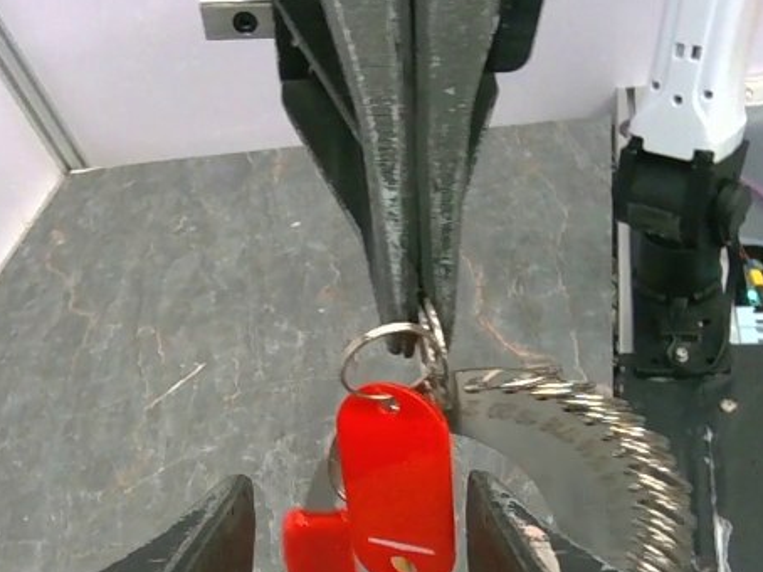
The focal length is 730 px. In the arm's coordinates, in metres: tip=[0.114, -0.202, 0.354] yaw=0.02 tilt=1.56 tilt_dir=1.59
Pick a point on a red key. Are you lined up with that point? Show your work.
Red key: at (392, 527)
Going straight down, the gripper lands at: (356, 486)
Gap right in the image ≈ 0.007 m
Gap up in the image ≈ -0.010 m
Image right, in the arm's axes = (cos(yaw), sin(yaw)) = (cos(0.02), sin(0.02)) = (1.000, 0.020)
Image up, in the arm's axes = (-sin(yaw), cos(yaw)) = (-0.020, 1.000)
Move = gap right × image right + gap up × image up = 0.007 × (1.000, 0.020) + (-0.010) × (-0.020, 1.000) = (0.007, -0.010) m
New position = tip + move = (0.114, -0.202) + (0.007, -0.010) = (0.121, -0.212) m
Length of the move = √(0.007² + (-0.010)²) = 0.012 m
Lined up (within 0.02 m)? 0.012 < 0.02, so yes
